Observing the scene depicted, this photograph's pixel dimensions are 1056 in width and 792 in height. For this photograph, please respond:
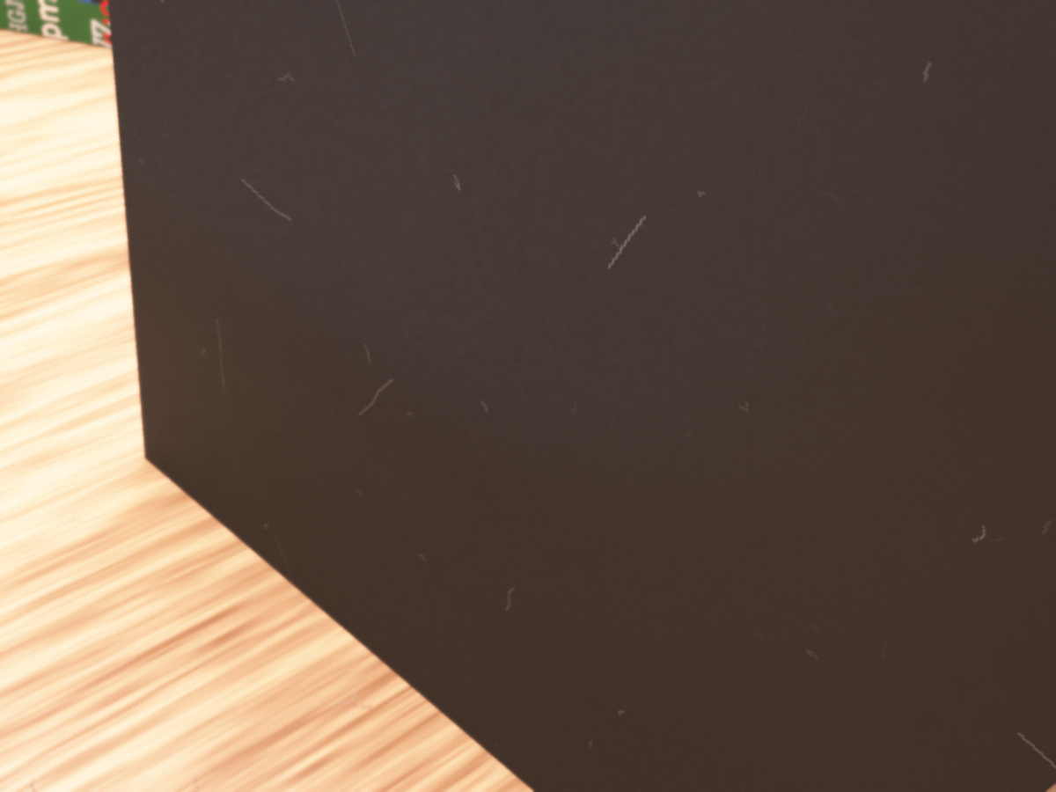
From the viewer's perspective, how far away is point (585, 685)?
0.23 m

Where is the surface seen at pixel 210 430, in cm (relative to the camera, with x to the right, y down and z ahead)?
(-7.4, 0.8, 27.0)

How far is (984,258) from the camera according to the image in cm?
12.9

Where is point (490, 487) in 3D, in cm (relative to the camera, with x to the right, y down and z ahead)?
(-0.7, 1.7, 21.1)

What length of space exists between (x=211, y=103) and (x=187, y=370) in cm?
7.7

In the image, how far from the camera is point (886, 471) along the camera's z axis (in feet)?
0.50

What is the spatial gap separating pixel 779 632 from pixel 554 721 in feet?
0.24

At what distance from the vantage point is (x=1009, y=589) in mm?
150

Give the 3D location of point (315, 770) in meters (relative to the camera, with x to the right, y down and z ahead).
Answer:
(-0.047, 0.083, 0.254)

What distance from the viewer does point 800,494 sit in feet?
0.54

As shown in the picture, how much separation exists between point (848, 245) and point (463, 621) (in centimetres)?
13.3

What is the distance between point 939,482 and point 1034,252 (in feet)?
0.12

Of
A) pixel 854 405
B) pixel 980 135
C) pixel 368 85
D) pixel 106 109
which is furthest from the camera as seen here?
pixel 106 109

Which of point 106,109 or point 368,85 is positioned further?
point 106,109

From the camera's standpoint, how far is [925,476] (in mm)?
149

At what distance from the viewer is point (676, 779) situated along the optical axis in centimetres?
22.1

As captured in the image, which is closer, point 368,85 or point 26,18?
point 368,85

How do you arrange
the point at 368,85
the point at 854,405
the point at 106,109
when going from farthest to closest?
the point at 106,109 > the point at 368,85 > the point at 854,405

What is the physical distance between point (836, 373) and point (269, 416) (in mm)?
138

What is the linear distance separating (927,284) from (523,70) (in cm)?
6.1

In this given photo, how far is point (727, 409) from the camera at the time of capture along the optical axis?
0.540ft

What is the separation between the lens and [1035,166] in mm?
120
